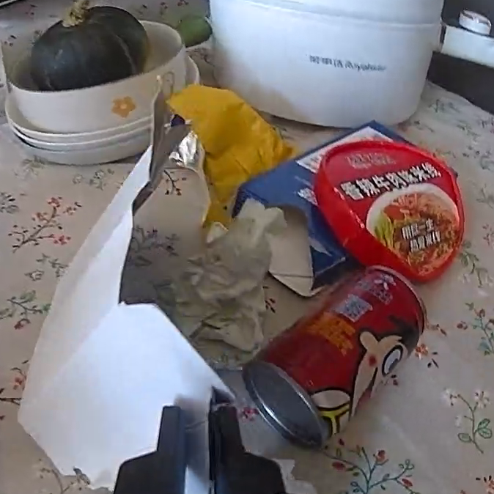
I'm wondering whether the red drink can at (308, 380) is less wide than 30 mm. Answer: Nope.
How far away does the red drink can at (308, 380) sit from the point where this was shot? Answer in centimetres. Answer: 17.5
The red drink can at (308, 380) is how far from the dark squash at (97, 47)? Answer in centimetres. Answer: 28.0
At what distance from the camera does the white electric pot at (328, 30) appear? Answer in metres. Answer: 0.286
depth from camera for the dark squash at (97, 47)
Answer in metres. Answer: 0.292
